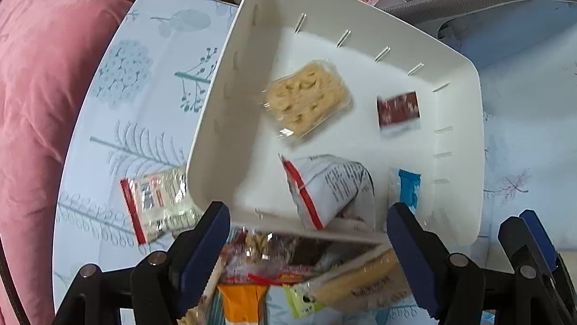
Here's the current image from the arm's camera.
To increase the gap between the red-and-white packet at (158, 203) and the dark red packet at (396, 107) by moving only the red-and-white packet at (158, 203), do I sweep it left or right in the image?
left
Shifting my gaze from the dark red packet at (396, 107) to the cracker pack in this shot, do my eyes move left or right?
left
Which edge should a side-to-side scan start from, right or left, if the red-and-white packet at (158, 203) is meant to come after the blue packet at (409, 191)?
right
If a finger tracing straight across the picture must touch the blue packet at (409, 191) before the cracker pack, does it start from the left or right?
right
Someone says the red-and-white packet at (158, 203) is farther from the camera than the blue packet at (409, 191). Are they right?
no
